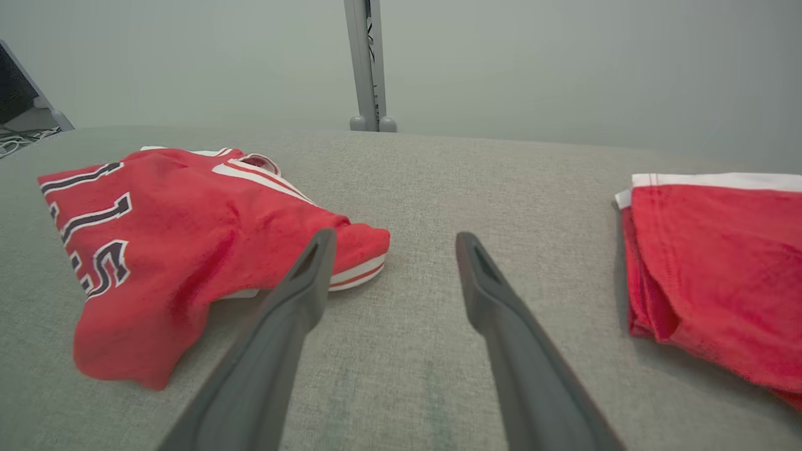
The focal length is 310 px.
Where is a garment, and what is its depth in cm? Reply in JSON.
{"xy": [188, 226], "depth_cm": 15.6}
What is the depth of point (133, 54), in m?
0.69
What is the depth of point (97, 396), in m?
0.17
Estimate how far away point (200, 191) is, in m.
0.16
